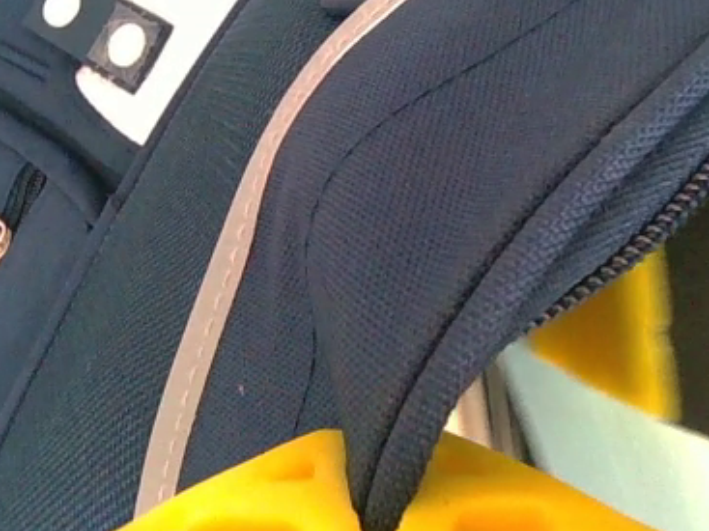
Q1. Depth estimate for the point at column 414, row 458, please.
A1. ~76 millimeters.

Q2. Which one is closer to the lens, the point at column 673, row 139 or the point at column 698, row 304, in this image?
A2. The point at column 673, row 139.

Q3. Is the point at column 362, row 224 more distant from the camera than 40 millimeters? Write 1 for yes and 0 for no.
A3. 1

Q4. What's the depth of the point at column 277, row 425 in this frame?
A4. ~113 millimeters.

